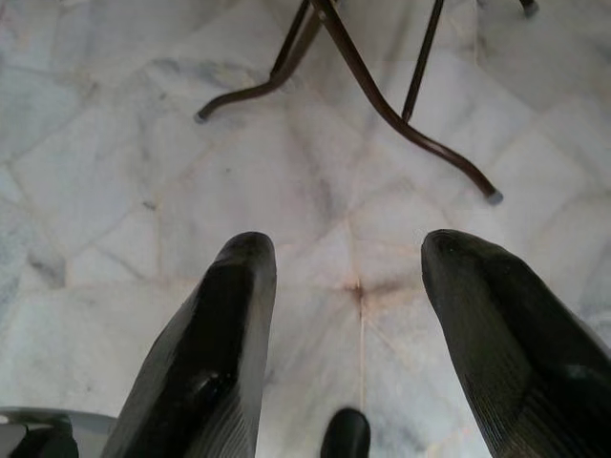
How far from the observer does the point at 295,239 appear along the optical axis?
746mm

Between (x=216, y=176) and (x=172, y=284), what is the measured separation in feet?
0.796

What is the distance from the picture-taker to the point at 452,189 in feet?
2.449

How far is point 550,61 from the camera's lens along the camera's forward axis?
32.96 inches

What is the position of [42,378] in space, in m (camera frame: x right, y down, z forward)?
(-0.488, 0.284, 0.722)

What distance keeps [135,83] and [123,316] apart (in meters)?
0.553

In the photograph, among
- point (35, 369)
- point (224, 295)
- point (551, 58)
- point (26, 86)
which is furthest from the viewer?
point (26, 86)

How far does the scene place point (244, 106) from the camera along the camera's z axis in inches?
34.41

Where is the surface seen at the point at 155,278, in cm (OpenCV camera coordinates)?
(-29.4, 10.3, 76.2)

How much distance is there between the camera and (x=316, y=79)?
876 millimetres

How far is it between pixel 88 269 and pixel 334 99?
62.9cm

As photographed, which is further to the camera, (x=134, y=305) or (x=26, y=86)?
(x=26, y=86)

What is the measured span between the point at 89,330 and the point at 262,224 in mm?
387

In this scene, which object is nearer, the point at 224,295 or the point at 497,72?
the point at 224,295

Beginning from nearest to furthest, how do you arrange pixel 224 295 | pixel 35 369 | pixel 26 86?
pixel 224 295, pixel 35 369, pixel 26 86

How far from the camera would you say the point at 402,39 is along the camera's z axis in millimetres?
885

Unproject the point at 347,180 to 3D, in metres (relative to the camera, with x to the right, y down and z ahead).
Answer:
(0.086, -0.090, 0.777)

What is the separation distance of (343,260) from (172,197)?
387 mm

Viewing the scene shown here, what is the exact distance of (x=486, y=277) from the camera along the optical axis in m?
0.070

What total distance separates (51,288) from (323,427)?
0.602 meters

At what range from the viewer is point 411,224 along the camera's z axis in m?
0.727

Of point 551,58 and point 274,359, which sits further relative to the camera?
point 551,58

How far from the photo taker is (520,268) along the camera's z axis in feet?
0.228
